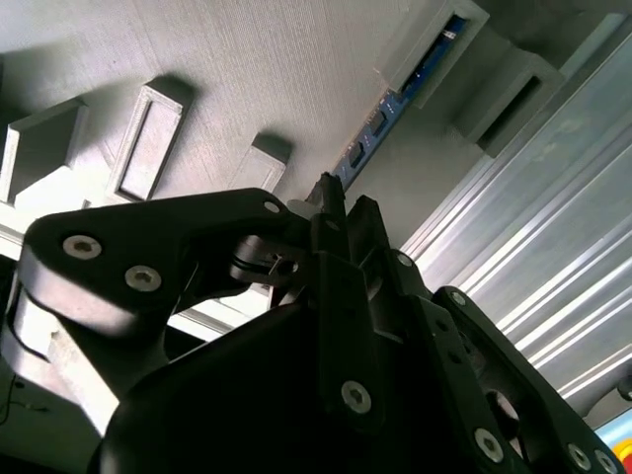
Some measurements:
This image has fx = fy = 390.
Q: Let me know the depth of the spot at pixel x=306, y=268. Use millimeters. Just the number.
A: 104
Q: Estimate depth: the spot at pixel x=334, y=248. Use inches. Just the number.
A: 4.4
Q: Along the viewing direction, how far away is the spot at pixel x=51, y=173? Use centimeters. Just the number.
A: 17.4
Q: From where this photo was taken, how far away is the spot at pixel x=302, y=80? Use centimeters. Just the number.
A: 15.9
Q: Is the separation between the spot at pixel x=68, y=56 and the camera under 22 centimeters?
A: yes
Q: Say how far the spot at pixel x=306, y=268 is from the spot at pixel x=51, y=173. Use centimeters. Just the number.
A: 14.0
